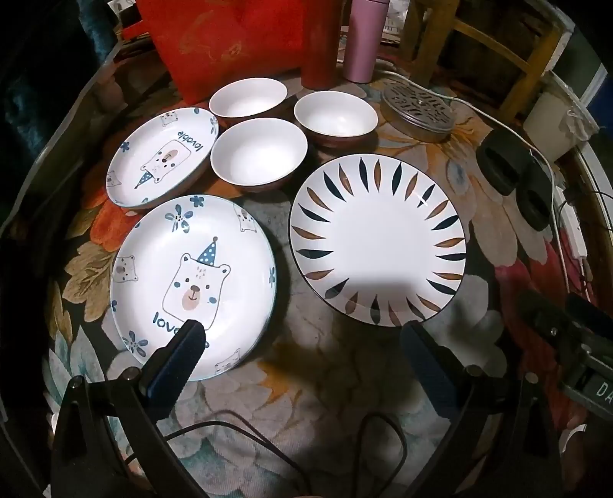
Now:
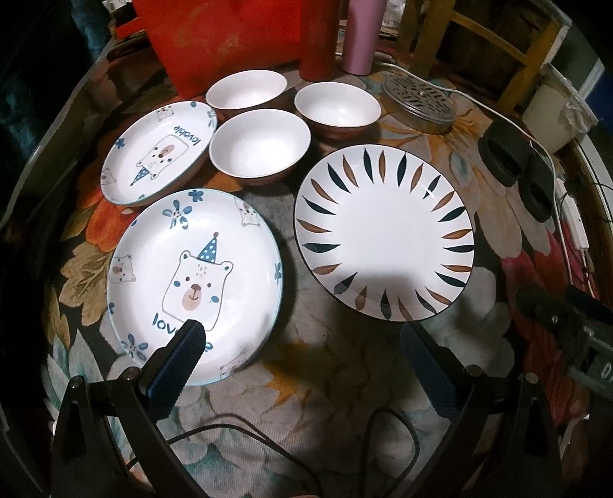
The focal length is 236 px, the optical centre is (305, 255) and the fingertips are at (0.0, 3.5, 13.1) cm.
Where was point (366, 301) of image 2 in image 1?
[356, 306]
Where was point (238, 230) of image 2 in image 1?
[236, 235]
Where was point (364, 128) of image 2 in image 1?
[361, 138]
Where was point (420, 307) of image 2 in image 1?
[409, 313]
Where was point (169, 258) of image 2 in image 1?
[170, 259]
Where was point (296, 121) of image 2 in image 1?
[295, 130]
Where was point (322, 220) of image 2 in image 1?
[316, 227]
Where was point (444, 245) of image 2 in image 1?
[437, 253]
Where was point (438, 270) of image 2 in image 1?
[429, 277]
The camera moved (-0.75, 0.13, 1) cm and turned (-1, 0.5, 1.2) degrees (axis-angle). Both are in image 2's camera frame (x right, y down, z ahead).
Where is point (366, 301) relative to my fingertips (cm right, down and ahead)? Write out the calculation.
Match in image 1: (356, 306)
Lens distortion: too large to triangulate
Depth ≈ 20.6 cm
Right of the camera ≈ 5.5 cm
Down from the camera ≈ 4.2 cm
From the fingertips = (right, down, depth) - fingertips = (5.5, 4.2, 20.6) - (0.0, 3.5, 13.1) = (5.5, 0.7, 7.5) cm
Between the fingers? no
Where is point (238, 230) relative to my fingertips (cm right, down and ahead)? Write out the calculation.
Match in image 1: (236, 235)
Lens distortion: small
With the camera's turn undone = (236, 235) rotated by (1, -0.5, -1.2) degrees = (233, 232)
Parallax in x = 233 - 238 = -5 px, too small to triangulate
Depth ≈ 22.9 cm
Right of the camera ≈ -6.8 cm
Down from the camera ≈ -2.5 cm
From the fingertips = (right, down, depth) - fingertips = (-6.8, -2.5, 22.9) - (0.0, 3.5, 13.1) = (-6.8, -6.0, 9.8) cm
Between the fingers? no
